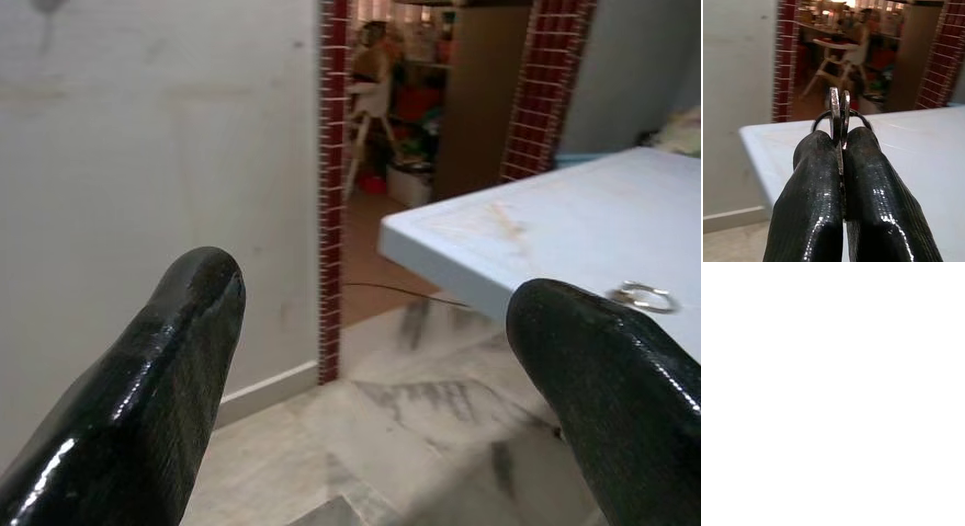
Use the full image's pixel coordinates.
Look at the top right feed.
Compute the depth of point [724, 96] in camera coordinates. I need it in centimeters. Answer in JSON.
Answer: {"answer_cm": 90.8}
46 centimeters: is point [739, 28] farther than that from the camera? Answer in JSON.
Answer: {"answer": true}
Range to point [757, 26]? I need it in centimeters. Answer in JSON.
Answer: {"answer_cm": 87.0}
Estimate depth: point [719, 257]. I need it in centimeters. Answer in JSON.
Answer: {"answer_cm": 99.7}
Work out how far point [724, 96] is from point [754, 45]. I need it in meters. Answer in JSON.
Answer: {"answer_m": 0.206}
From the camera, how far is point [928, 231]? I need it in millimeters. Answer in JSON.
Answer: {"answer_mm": 63}
